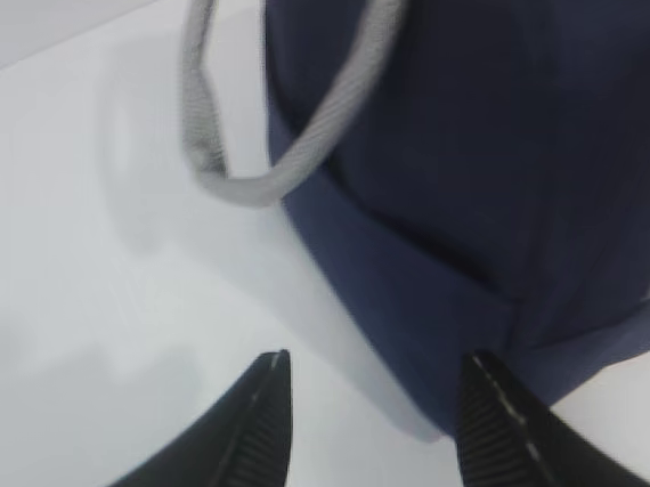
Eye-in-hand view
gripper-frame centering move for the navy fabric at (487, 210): Right: 3.1 cm; up: 2.6 cm
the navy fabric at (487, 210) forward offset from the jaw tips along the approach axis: 4.5 cm
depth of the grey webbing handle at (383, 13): 14.8 cm
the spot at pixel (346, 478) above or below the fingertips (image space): Below
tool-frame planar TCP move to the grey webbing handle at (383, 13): Right: 0.2 cm; up: 7.6 cm
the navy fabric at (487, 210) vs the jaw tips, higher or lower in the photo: Higher
